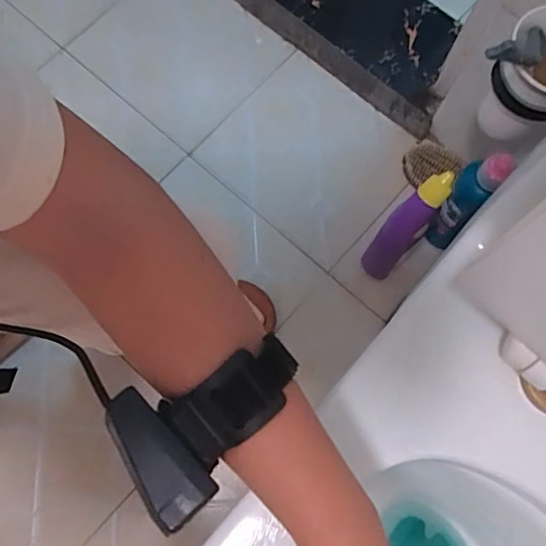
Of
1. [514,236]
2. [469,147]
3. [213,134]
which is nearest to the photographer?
[514,236]

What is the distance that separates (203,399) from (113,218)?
10.0 cm

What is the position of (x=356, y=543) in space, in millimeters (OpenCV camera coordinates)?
(40, 130, 257)

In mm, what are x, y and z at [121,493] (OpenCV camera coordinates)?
(-208, 303, 735)

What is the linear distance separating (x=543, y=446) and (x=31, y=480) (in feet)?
2.146

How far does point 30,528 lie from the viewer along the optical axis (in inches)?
28.57

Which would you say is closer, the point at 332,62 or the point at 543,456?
the point at 543,456

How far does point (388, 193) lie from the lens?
849 mm

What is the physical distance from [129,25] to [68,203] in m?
0.785

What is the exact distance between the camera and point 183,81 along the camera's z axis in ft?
2.969

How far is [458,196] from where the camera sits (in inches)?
27.18

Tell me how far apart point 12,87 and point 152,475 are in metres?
0.189

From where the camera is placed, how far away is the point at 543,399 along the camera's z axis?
0.374 metres

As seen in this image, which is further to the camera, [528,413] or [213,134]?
[213,134]

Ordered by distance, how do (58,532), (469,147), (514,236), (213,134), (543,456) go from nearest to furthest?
(514,236), (543,456), (58,532), (469,147), (213,134)

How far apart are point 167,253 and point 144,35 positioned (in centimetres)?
77.8

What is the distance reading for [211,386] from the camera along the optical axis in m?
0.265

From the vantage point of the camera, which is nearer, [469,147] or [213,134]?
[469,147]

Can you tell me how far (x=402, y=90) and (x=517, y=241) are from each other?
642 millimetres

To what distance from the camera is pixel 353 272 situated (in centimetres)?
81.4

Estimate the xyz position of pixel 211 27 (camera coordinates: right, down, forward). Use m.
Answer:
(-0.103, -0.414, 0.902)

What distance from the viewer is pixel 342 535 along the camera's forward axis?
259 millimetres

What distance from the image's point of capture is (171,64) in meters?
0.906
